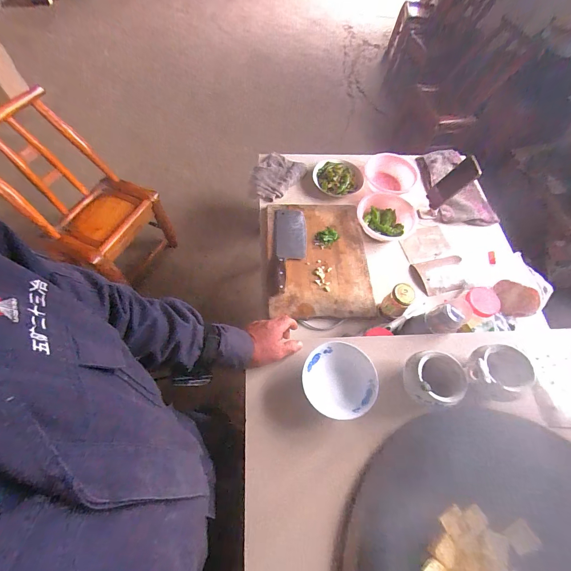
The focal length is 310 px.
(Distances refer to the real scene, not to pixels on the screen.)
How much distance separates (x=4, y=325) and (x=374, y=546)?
2.077 feet

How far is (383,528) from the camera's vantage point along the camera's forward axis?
55.3 cm

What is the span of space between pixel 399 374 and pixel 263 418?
269mm

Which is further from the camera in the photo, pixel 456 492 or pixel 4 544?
pixel 456 492

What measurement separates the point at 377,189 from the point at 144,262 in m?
1.288

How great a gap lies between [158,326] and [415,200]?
0.977 m

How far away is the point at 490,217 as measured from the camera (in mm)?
1075

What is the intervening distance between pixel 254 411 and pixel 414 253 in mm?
713

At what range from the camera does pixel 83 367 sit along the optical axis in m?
0.230

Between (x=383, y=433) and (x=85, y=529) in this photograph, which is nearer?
(x=85, y=529)

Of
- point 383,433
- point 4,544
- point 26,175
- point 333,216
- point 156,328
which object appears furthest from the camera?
point 26,175

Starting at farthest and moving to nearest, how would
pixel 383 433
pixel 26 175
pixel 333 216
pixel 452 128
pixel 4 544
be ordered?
pixel 452 128, pixel 26 175, pixel 333 216, pixel 383 433, pixel 4 544

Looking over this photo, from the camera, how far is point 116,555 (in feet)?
0.623

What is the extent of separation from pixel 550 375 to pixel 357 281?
18.35 inches

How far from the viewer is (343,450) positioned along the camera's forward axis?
0.536m

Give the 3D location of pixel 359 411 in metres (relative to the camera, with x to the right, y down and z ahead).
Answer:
(0.126, 0.213, 0.530)

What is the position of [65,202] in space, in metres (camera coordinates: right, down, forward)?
(-0.922, -0.351, 1.268)

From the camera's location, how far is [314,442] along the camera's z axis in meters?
0.542

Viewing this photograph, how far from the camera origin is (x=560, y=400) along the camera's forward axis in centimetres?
60.6

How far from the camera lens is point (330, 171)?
1070mm

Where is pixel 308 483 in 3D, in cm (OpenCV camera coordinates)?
(3.7, 32.3, 51.0)

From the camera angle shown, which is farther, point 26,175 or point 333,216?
point 26,175

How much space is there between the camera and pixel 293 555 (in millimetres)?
463
